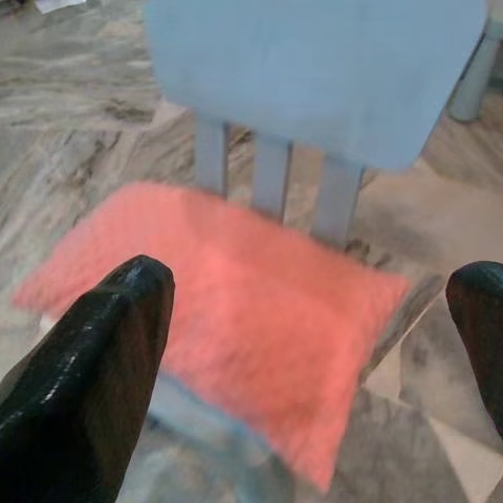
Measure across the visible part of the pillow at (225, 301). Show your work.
Physical span ≈ 20.3 cm
Opposite edges: (179, 378), (273, 223)
Span in pixels = √((273 − 179)² + (378 − 223)²) = 181 px
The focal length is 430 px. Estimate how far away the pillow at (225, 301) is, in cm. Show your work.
Distance = focal length × physical span / span in pixels = 430 × 20.3 / 181 = 48.2 cm
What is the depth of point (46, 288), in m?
0.484
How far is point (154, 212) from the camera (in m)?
0.527
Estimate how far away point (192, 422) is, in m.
0.447
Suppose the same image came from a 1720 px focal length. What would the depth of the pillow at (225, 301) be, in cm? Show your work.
Distance = focal length × physical span / span in pixels = 1720 × 20.3 / 181 = 192.9 cm
